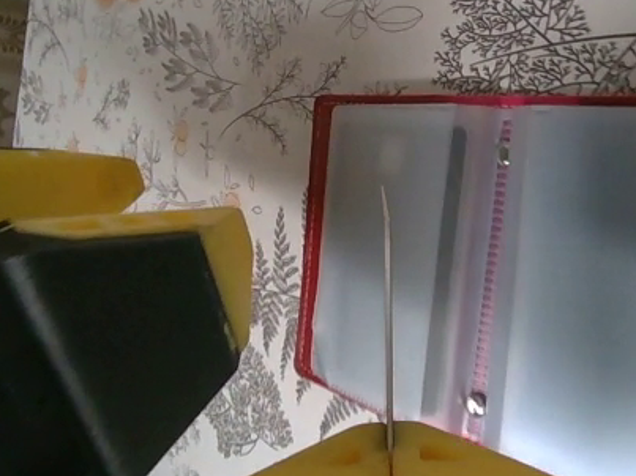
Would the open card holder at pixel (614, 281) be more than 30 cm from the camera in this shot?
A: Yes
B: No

B

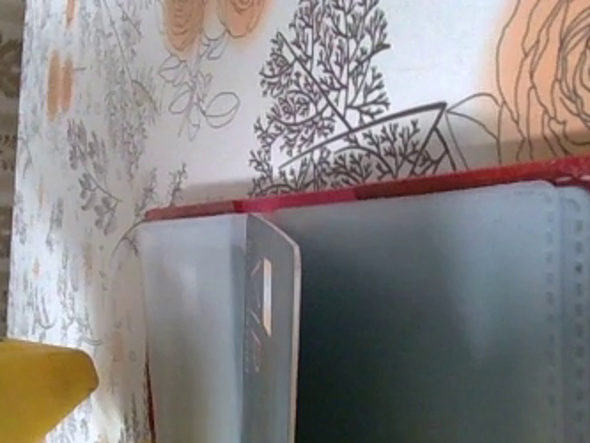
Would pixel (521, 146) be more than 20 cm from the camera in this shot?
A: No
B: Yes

A

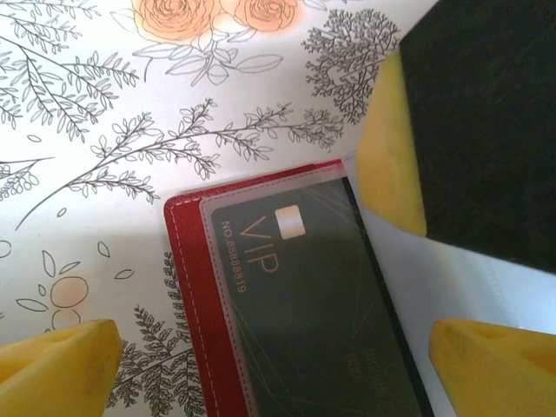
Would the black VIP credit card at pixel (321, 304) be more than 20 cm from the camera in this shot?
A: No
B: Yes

A

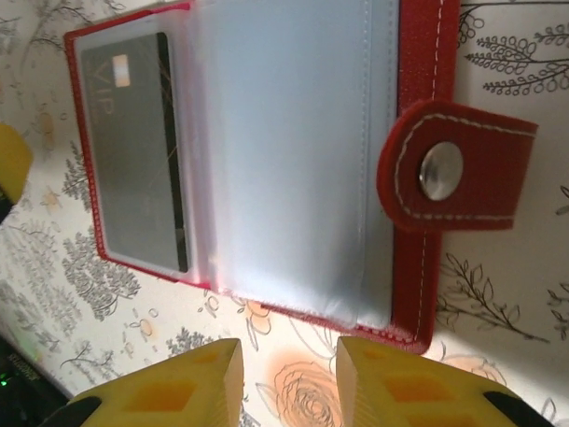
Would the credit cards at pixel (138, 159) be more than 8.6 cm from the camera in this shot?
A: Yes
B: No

A

